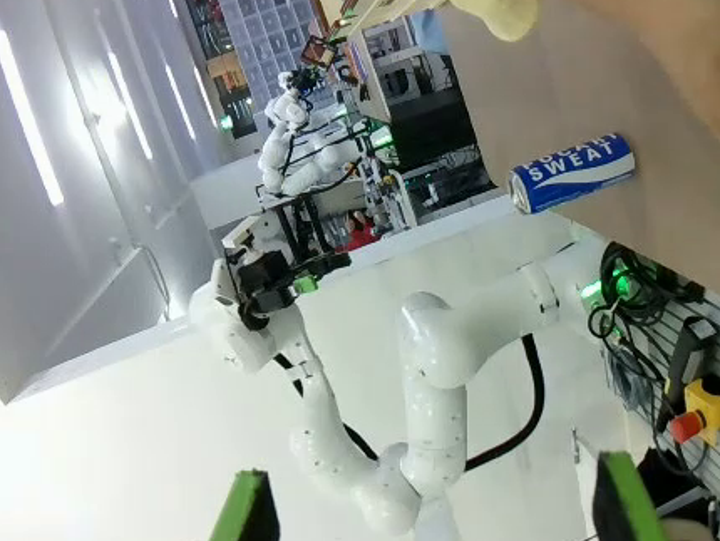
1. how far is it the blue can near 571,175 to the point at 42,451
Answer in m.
2.185 metres
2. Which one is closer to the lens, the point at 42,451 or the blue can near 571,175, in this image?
The blue can near 571,175
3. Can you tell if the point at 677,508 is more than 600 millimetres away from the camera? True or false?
True
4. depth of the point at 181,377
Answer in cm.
201.4 centimetres
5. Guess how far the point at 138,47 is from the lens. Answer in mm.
4948 millimetres
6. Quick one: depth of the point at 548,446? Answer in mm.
2297 millimetres
